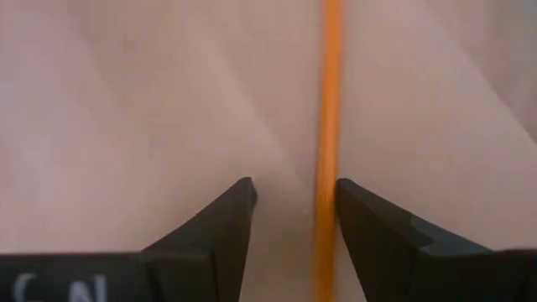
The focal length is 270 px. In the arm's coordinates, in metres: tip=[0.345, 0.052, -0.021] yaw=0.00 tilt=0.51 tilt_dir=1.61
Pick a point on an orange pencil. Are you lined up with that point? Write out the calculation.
Orange pencil: at (326, 175)
Spot straight below the gripper: (295, 196)
Error right in the picture: about 0.012 m
Error up in the picture: about 0.008 m
Picture right, in the arm's axes = (cos(yaw), sin(yaw)) = (cos(0.00), sin(0.00)) = (1.000, 0.000)
Picture up, in the arm's axes = (-sin(yaw), cos(yaw)) = (0.000, 1.000)
Move = error right * picture right + error up * picture up = 0.012 * (1.000, 0.000) + 0.008 * (0.000, 1.000) = (0.012, 0.008) m
Target = tip + move = (0.345, 0.052) + (0.012, 0.008) = (0.357, 0.060) m
Length of the move = sqrt(0.012^2 + 0.008^2) = 0.014 m
Lined up (within 0.02 m)? 0.014 < 0.02, so yes
